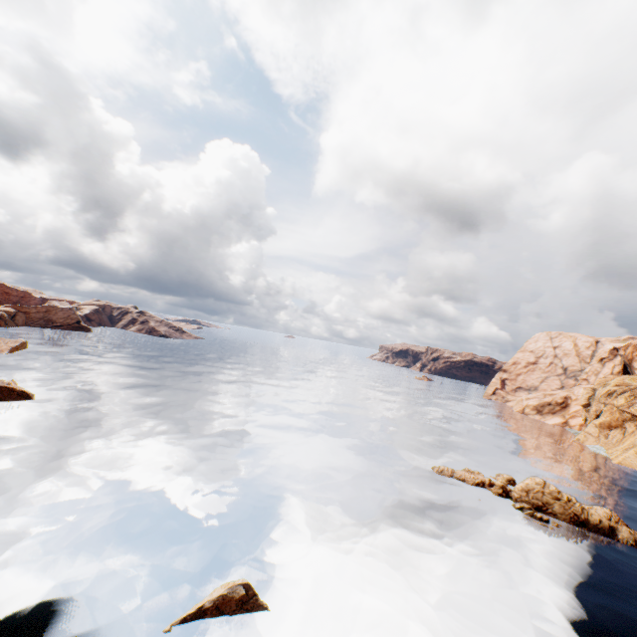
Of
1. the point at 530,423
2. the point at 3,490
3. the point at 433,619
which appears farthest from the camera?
the point at 530,423

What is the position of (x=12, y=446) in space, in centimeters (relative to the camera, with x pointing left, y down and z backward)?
(2455, 1026, -2555)

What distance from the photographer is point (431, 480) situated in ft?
108

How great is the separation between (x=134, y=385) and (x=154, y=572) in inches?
1567

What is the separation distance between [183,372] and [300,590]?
5699 centimetres

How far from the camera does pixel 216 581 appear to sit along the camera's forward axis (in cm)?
1593

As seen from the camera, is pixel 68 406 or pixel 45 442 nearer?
pixel 45 442

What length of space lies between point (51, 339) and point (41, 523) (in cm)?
7977

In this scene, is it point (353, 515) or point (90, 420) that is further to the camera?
point (90, 420)

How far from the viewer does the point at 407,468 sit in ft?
115

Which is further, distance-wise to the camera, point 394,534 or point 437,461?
point 437,461

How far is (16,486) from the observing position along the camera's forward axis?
20.6 metres

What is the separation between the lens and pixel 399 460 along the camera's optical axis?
37031mm

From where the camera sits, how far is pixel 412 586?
17797mm

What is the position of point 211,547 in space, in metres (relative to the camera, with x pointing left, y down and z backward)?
(6.10, 13.08, -18.16)

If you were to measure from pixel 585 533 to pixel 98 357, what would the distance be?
80187 mm

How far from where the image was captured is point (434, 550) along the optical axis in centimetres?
2133

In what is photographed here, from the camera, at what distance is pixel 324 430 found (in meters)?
43.5

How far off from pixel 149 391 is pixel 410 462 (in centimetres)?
3801

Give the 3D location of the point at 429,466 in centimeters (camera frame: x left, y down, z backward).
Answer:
(-1277, 1701, -3666)

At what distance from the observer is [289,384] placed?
7319 centimetres

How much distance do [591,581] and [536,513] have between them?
311 inches

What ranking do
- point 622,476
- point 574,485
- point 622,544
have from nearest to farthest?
point 622,544
point 574,485
point 622,476
